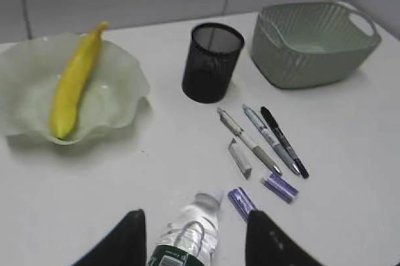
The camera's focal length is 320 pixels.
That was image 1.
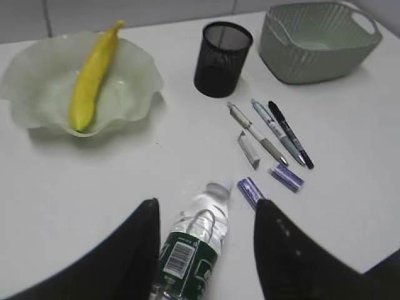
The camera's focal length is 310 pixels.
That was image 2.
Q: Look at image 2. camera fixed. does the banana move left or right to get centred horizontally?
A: Right.
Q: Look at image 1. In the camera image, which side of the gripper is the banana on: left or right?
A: Left.
